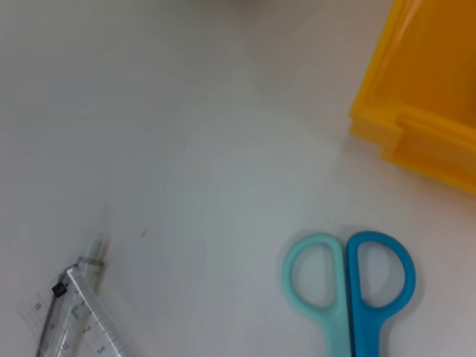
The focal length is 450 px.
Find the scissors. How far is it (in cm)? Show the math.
Pixel: (352, 327)
Endpoints: (285, 294), (412, 294)
Apparent span = 412 - 285 = 127 px
True span ~ 5.0 cm
Depth = focal length * true span / apparent span = 450 * 5.0 / 127 = 17.7 cm
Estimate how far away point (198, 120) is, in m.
0.209
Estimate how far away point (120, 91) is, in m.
0.215
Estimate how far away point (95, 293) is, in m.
0.196
